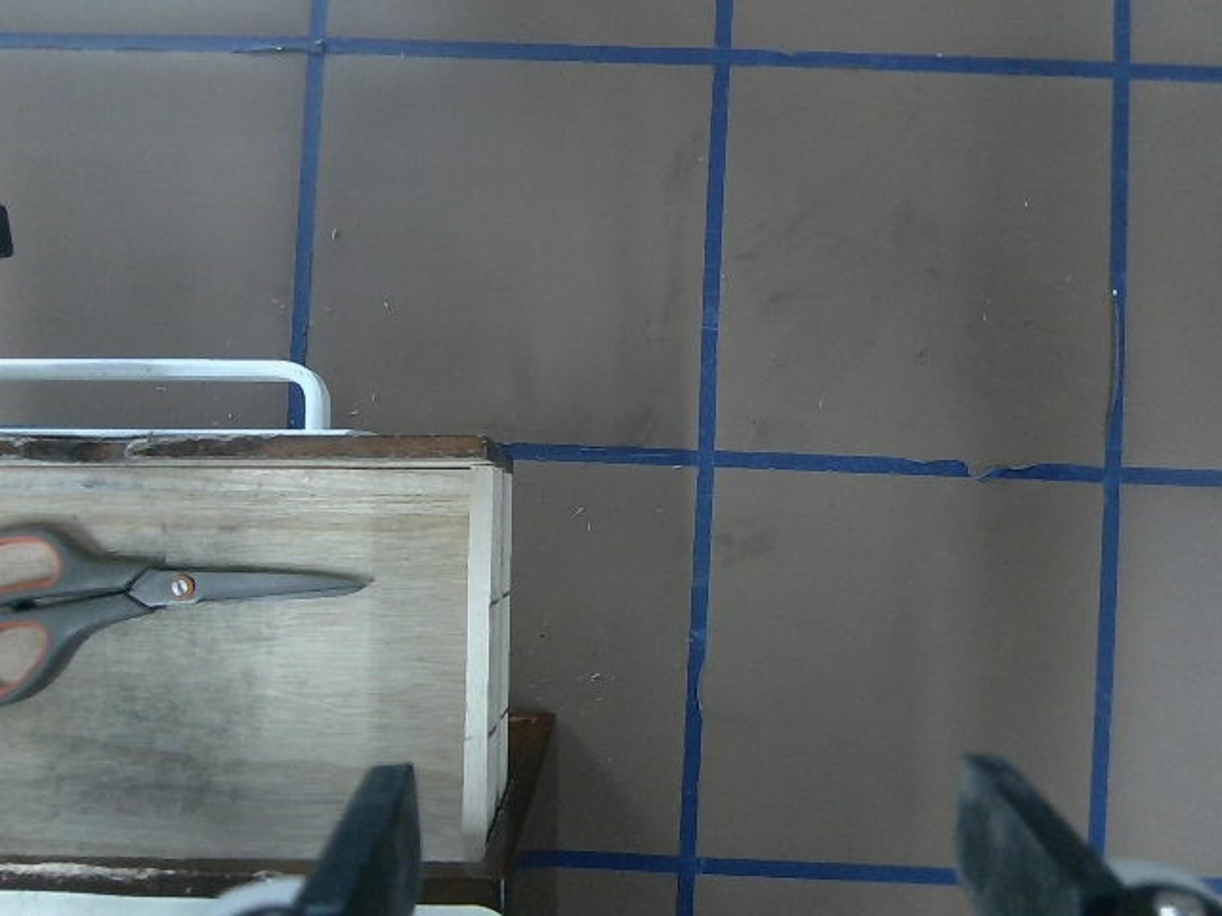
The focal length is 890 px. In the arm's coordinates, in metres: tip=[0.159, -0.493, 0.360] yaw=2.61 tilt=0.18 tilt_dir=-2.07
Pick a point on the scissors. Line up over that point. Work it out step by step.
Scissors: pixel (62, 592)
Spot straight below the gripper: (647, 606)
Gap right in the picture ≈ -0.261 m
Gap up in the picture ≈ 0.024 m
Picture right, in the arm's axes = (cos(yaw), sin(yaw)) = (cos(2.61), sin(2.61)) = (-0.862, 0.507)
Picture up, in the arm's axes = (-sin(yaw), cos(yaw)) = (-0.507, -0.862)
Move = gap right × picture right + gap up × picture up = -0.261 × (-0.862, 0.507) + 0.024 × (-0.507, -0.862) = (0.213, -0.153) m
Target = tip + move = (0.159, -0.493) + (0.213, -0.153) = (0.372, -0.646) m
Length of the move = √(0.213² + (-0.153)²) = 0.262 m
Already lined up (within 0.02 m)? 0.262 ≥ 0.02, so no
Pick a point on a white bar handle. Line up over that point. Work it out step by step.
White bar handle: pixel (35, 371)
Spot straight below the gripper: (647, 606)
Gap right in the picture ≈ -0.258 m
Gap up in the picture ≈ 0.120 m
Picture right, in the arm's axes = (cos(yaw), sin(yaw)) = (cos(2.61), sin(2.61)) = (-0.862, 0.507)
Picture up, in the arm's axes = (-sin(yaw), cos(yaw)) = (-0.507, -0.862)
Move = gap right × picture right + gap up × picture up = -0.258 × (-0.862, 0.507) + 0.120 × (-0.507, -0.862) = (0.162, -0.234) m
Target = tip + move = (0.159, -0.493) + (0.162, -0.234) = (0.321, -0.727) m
Length of the move = √(0.162² + (-0.234)²) = 0.285 m
Already lined up (within 0.02 m)? 0.285 ≥ 0.02, so no
